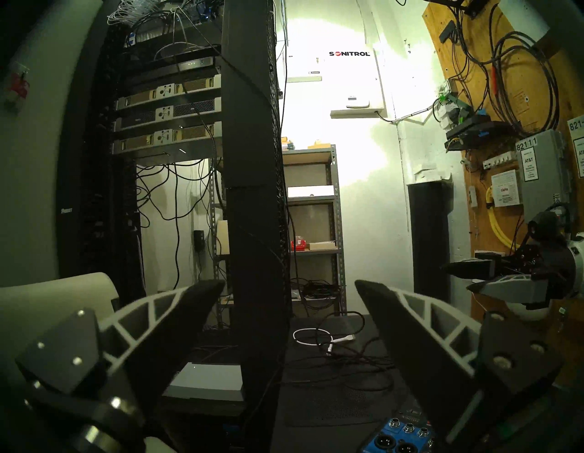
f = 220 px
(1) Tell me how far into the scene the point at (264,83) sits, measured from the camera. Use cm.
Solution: Approximately 58.4 cm.
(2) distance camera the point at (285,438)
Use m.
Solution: 0.247 m, roughly.
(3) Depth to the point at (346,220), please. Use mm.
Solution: It's about 1854 mm away.
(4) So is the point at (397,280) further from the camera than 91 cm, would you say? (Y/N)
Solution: Y.
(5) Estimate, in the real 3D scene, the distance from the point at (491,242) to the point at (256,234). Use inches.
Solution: Around 54.4 in, point to point.
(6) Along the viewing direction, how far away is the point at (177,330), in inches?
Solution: Maybe 2.9 in.
